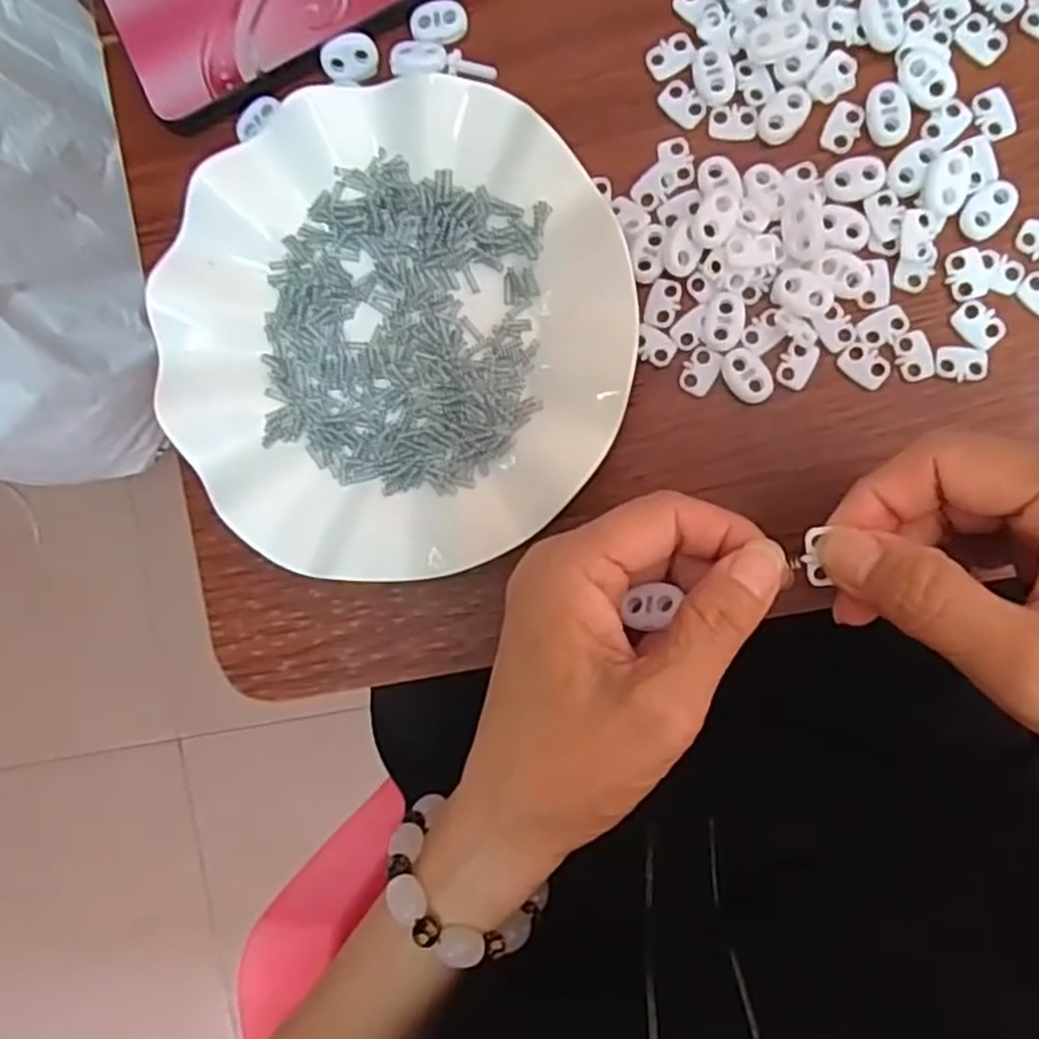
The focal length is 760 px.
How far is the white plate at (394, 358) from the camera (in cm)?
30.0
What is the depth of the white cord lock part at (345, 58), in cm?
30.8
